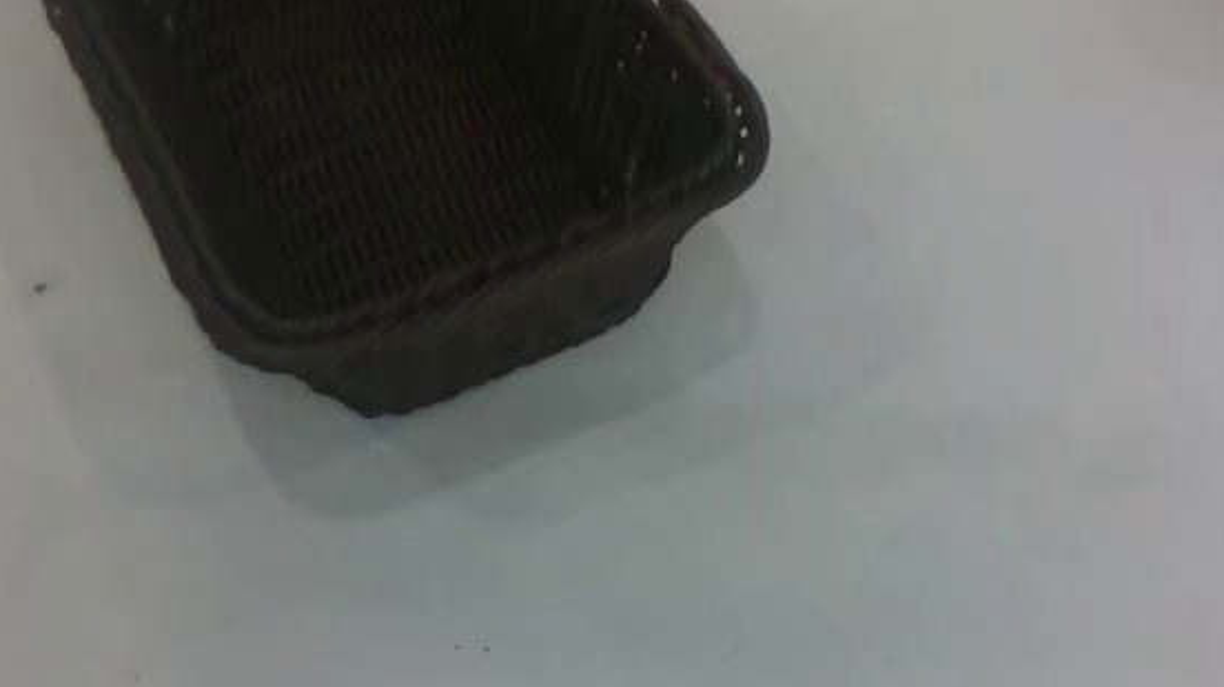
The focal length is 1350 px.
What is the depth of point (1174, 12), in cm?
61.3
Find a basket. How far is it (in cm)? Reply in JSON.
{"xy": [406, 147], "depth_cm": 54.3}
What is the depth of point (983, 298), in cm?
53.3
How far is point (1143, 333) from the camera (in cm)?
52.4
